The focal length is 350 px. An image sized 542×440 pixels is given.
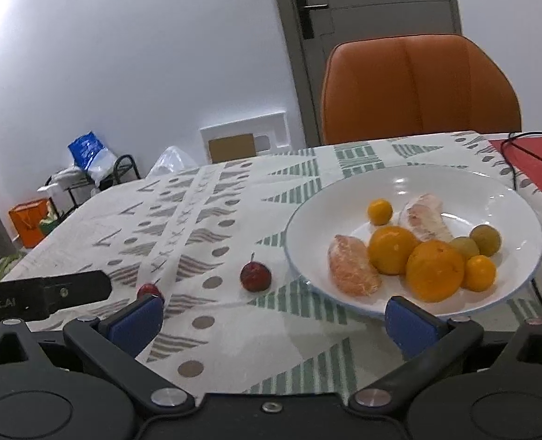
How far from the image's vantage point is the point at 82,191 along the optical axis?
1.980m

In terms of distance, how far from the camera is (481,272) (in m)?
0.202

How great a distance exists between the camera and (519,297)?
0.646ft

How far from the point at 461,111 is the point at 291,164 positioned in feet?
1.570

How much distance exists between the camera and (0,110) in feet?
6.069

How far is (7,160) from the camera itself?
2.050 meters

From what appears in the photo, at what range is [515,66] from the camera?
962mm

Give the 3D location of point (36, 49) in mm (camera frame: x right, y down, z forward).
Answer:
(-1481, -1069, 1623)

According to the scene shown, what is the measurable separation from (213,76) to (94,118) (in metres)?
0.798

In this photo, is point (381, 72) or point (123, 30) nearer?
point (381, 72)

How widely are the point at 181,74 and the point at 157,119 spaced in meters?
0.291

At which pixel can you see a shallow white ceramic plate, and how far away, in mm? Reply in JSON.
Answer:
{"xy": [309, 227], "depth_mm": 293}

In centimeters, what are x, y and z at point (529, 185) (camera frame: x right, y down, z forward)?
(26.6, -3.4, 28.5)

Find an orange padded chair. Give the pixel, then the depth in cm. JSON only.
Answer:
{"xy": [418, 91], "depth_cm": 70.9}

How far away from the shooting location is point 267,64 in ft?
5.216

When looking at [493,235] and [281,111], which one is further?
[281,111]

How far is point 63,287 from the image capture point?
0.560 feet

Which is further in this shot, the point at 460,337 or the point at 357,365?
the point at 357,365

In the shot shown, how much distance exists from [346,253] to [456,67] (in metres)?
0.668
